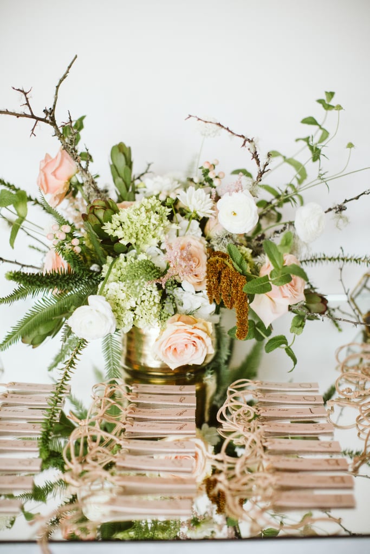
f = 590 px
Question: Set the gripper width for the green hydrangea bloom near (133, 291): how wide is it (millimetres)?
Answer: 80 mm

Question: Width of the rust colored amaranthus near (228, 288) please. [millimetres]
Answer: 44 mm

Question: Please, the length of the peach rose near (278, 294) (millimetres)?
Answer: 78 mm

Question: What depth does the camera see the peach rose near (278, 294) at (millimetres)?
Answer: 646 mm

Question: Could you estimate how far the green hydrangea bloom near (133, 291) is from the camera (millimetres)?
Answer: 626 mm

